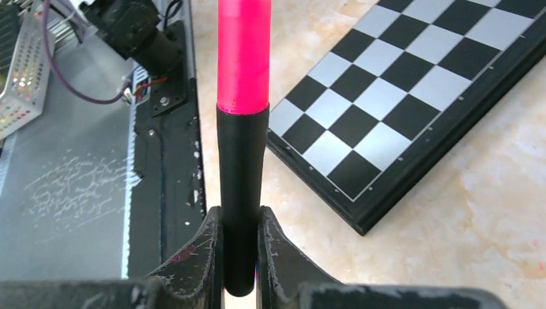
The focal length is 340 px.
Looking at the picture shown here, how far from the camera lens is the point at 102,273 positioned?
1.407 feet

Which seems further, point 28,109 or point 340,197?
point 28,109

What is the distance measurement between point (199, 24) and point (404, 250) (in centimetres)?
49.3

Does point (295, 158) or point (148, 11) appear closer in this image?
point (295, 158)

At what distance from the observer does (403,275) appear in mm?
289

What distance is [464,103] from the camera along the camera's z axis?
29.3 centimetres

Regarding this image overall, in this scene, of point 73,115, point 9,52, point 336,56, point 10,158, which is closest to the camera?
point 336,56

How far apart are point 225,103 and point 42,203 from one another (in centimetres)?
60.7

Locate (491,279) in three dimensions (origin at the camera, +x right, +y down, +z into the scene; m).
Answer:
(0.165, 0.095, 0.263)

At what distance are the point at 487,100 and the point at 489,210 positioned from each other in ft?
0.31

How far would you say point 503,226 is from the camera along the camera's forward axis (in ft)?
0.90

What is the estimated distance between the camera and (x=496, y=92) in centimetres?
30.1

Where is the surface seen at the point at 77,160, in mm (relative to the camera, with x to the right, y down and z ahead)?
(-339, 9, 570)

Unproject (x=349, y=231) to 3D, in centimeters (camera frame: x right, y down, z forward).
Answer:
(7.2, 7.3, 32.5)

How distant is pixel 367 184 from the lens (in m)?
0.30

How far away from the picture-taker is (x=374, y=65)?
0.35 meters

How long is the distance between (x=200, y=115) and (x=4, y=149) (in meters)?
0.54

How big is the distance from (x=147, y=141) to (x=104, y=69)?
26.5cm

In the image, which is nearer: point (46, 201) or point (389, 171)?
point (389, 171)

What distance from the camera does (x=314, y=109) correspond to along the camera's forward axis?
14.09 inches

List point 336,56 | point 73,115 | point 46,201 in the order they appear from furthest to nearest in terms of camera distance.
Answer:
point 73,115 > point 46,201 > point 336,56

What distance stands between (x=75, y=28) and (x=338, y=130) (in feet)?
2.49

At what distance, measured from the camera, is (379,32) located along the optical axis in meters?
0.36
